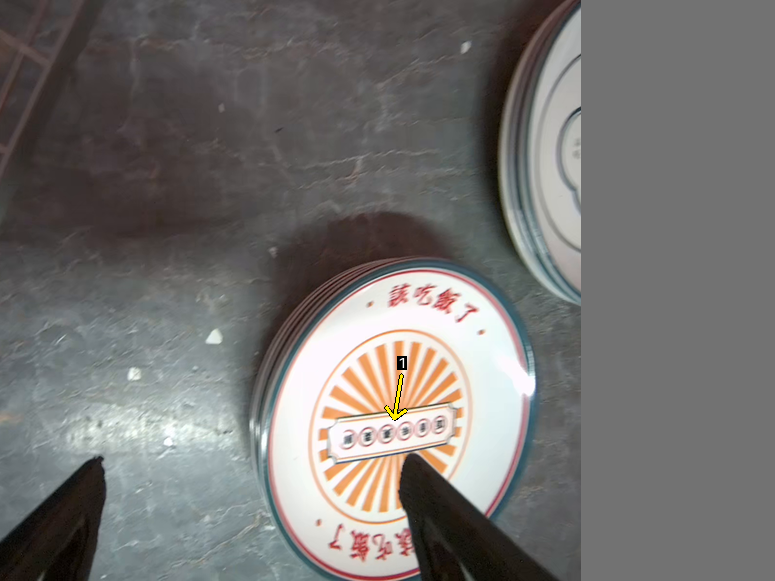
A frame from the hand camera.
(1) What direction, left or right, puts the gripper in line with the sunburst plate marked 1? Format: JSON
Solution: {"answer": "right"}
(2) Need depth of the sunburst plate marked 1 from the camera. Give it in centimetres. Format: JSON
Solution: {"answer_cm": 19.5}
